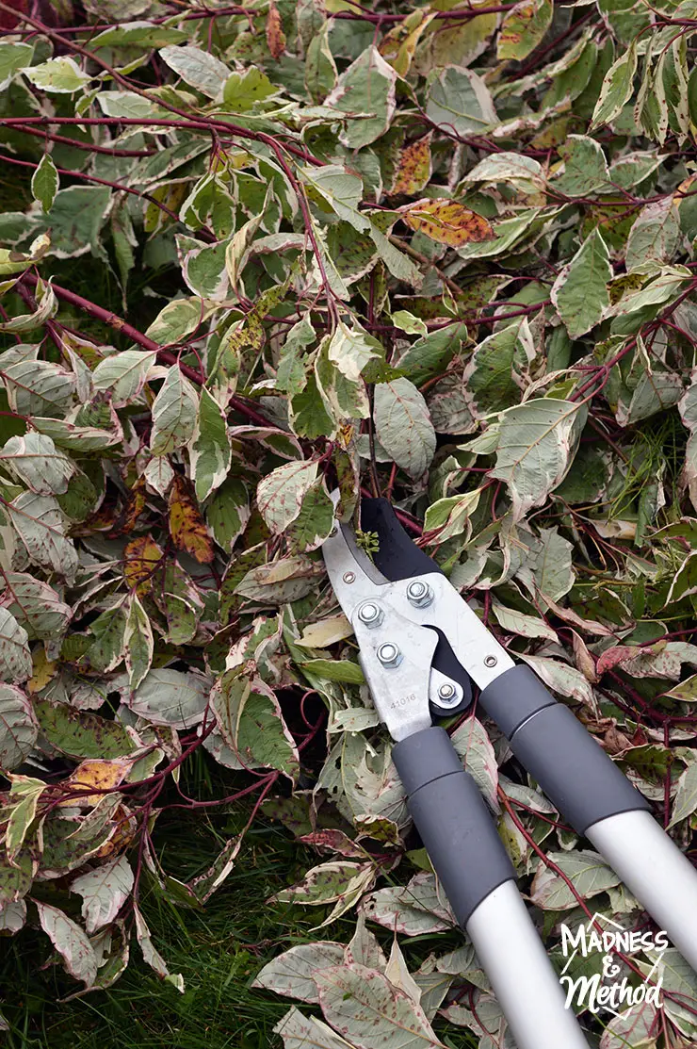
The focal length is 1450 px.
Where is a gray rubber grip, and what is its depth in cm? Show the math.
Position in the image: (451, 820)
Edges: (417, 732), (482, 898)
Apparent span = sqrt((482 - 417)^2 + (898 - 732)^2) = 178 px
Physical span ≈ 9.7 cm
Depth = focal length * physical span / apparent span = 1450 * 9.7 / 178 = 79.0 cm
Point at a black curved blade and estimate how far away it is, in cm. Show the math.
Position in the image: (409, 566)
Edges: (373, 499), (465, 709)
Apparent span = sqrt((465 - 373)^2 + (709 - 499)^2) = 229 px
Physical span ≈ 13.9 cm
Depth = focal length * physical span / apparent span = 1450 * 13.9 / 229 = 88.0 cm
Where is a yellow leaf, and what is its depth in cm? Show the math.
Position in the image: (446, 222)
Edges: (399, 209), (493, 234)
Apparent span = sqrt((493 - 399)^2 + (234 - 209)^2) = 97 px
Physical span ≈ 6.1 cm
Depth = focal length * physical span / apparent span = 1450 * 6.1 / 97 = 91.2 cm
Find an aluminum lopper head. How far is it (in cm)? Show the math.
Position in the image: (408, 625)
Edges: (362, 503), (452, 713)
Apparent span = sqrt((452 - 362)^2 + (713 - 503)^2) = 228 px
Physical span ≈ 13.4 cm
Depth = focal length * physical span / apparent span = 1450 * 13.4 / 228 = 85.2 cm
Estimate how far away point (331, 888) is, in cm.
85.7
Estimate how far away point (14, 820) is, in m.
0.804
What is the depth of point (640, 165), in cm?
95.4
